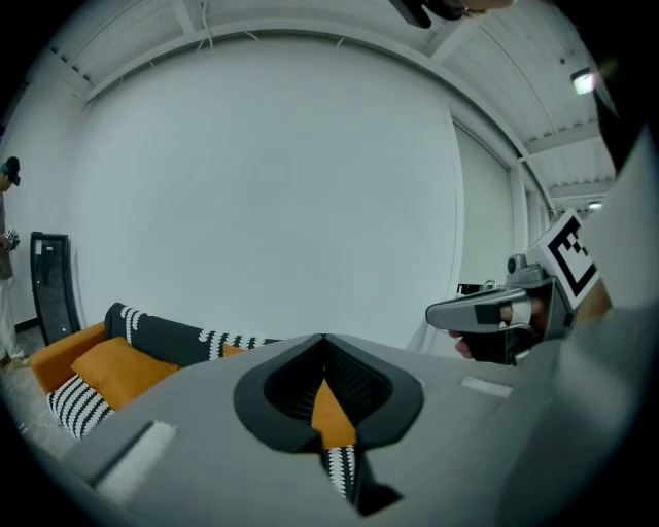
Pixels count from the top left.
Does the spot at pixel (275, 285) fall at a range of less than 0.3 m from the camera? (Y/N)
N
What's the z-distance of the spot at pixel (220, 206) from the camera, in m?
0.588 m
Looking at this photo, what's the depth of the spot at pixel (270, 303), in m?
0.657 m
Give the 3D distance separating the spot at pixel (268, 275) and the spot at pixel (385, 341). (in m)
0.705 m
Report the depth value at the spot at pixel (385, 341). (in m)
0.780 m
